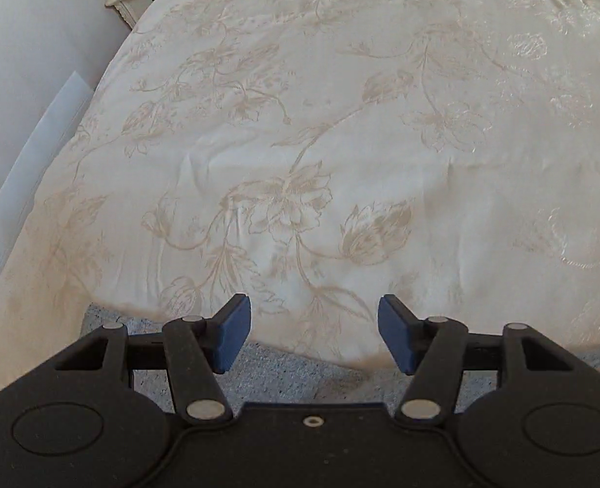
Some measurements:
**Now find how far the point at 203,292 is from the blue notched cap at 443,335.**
blue notched cap not visible

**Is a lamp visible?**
no

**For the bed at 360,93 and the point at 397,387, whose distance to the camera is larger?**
the bed at 360,93

